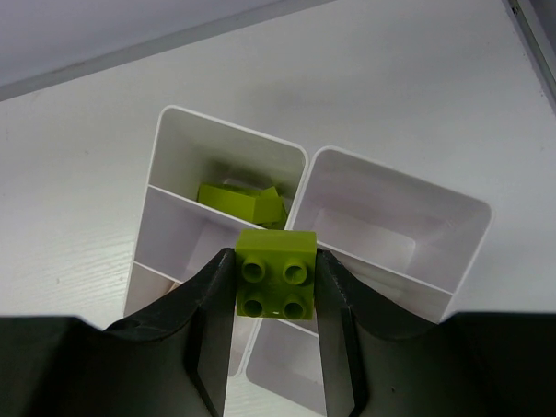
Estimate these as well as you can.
farther from viewpoint the point at (500,87) vs the point at (215,136):
the point at (500,87)
distance the point at (239,173) to the point at (18,144):
25.9 cm
the point at (515,120) / the point at (215,136) distance:
26.4 cm
the point at (199,411) observed depth:
8.1 cm
measured distance the point at (500,87) to the point at (199,411):
36.1 cm
the point at (515,120) camera distance:
31.6 cm
